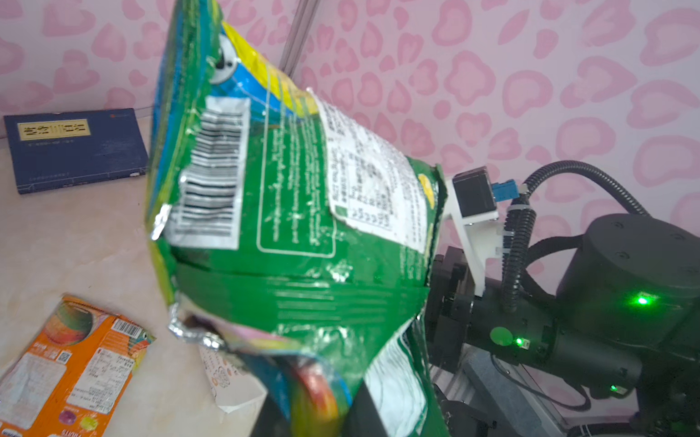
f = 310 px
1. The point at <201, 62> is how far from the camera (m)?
It's roughly 0.070 metres from the lens.
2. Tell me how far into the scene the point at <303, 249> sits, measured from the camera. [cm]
About 7.1 centimetres.
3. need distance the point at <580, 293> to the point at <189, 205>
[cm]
I'd say 24.4 centimetres.
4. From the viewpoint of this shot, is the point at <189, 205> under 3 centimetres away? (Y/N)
N
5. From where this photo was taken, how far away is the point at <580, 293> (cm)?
Roughly 21.8 centimetres from the viewpoint.
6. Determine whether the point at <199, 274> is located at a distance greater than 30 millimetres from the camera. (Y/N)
Y
